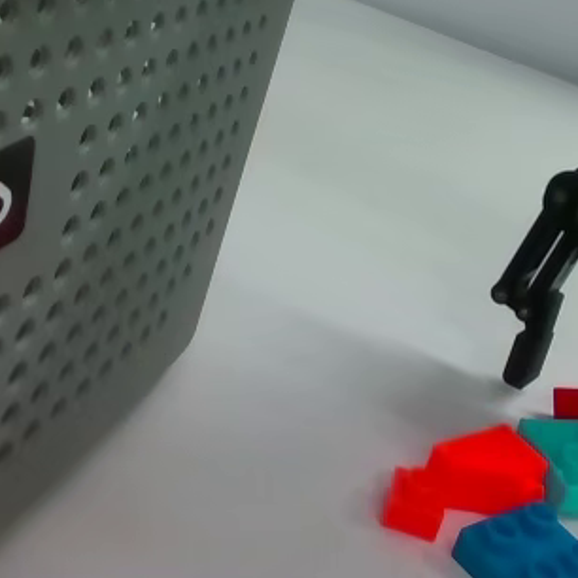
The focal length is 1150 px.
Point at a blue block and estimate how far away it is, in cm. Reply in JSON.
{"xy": [531, 565], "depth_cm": 30.0}
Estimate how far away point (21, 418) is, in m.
0.245
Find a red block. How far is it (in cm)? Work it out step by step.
Pixel: (412, 512)
Edges: (407, 534), (426, 470)
Span in the image = sqrt((426 - 407)^2 + (534 - 470)^2) = 67 px
Actual span ≈ 1.8 cm
Depth = focal length * actual span / span in the image = 1150 * 1.8 / 67 = 30.9 cm
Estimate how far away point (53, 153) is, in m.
0.216
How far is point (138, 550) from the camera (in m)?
0.285
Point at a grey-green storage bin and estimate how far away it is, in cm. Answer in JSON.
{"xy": [10, 97], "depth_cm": 19.6}
